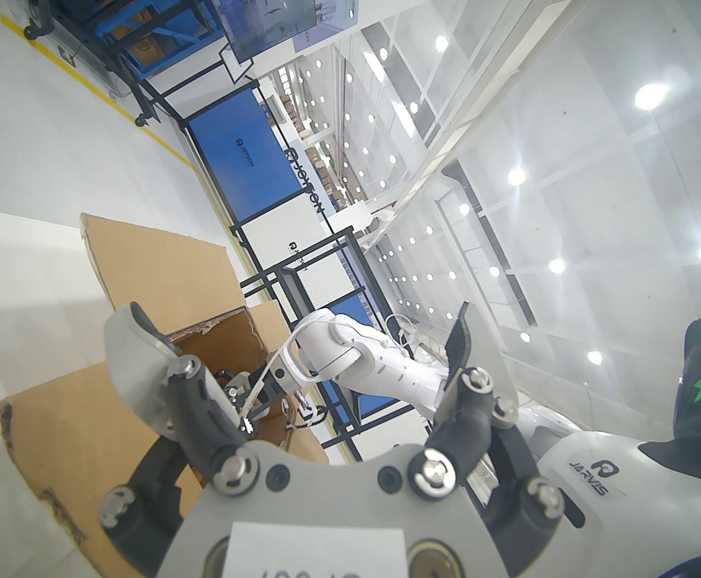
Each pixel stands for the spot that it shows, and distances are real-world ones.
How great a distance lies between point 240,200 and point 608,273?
555.3 cm

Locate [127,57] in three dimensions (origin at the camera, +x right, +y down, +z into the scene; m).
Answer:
(-1.877, -2.134, 2.135)

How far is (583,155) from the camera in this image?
11.693 feet

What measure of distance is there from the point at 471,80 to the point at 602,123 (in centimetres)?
193.0

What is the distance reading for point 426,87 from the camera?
437.1 centimetres

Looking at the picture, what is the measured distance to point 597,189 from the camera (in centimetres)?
359.6

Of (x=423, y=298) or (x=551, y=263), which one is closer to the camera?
(x=551, y=263)

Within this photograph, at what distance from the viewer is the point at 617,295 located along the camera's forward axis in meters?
3.822

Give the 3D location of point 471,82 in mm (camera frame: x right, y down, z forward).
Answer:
(2099, -3249, 3825)

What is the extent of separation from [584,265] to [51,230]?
5869mm

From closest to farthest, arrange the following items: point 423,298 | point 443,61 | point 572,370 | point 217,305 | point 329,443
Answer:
point 217,305
point 329,443
point 443,61
point 572,370
point 423,298

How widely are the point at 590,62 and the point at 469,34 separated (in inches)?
64.34

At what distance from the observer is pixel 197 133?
10.570 feet

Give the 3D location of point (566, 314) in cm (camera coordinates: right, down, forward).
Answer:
(419.0, 38.2, 455.7)

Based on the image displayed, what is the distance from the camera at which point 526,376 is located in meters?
5.504

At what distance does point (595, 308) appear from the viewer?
13.656ft

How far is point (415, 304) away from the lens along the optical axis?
6.979 m

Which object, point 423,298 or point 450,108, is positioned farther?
point 423,298

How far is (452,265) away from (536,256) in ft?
6.335

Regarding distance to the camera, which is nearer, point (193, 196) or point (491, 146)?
point (193, 196)

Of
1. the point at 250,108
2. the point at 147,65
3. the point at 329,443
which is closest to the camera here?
the point at 329,443

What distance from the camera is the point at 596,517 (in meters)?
0.302

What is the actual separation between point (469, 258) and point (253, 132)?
4.890m
